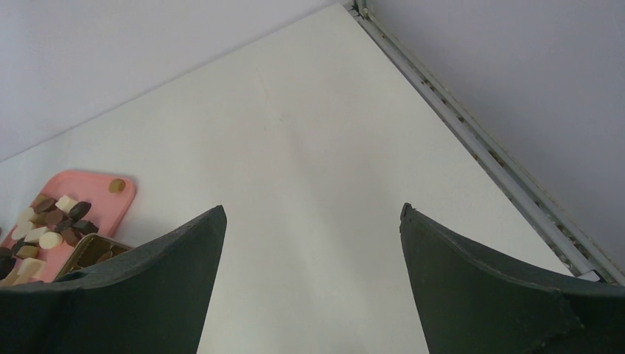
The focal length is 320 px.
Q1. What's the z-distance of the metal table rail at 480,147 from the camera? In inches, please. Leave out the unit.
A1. 18.1

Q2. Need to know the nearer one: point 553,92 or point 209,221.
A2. point 209,221

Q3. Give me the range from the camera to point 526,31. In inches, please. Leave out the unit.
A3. 13.3

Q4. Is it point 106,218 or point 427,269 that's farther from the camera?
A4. point 106,218

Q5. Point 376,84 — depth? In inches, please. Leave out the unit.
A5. 20.7

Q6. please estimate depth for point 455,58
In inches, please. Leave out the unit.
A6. 18.8

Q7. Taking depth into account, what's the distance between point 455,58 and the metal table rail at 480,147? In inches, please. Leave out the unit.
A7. 5.5

